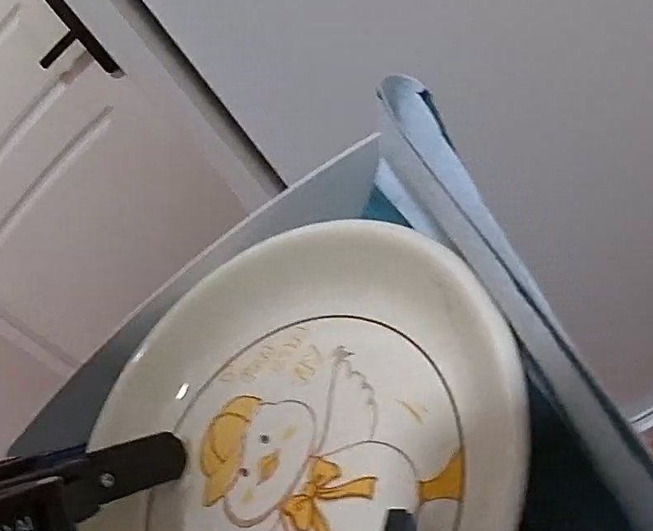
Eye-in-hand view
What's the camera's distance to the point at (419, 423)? Around 11.3 centimetres
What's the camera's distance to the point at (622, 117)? Around 30.3 centimetres
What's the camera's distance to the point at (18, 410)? Around 101.8 centimetres
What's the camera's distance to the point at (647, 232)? Around 37.7 centimetres
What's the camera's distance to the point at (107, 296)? Around 114.0 centimetres
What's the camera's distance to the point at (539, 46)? Around 26.9 centimetres
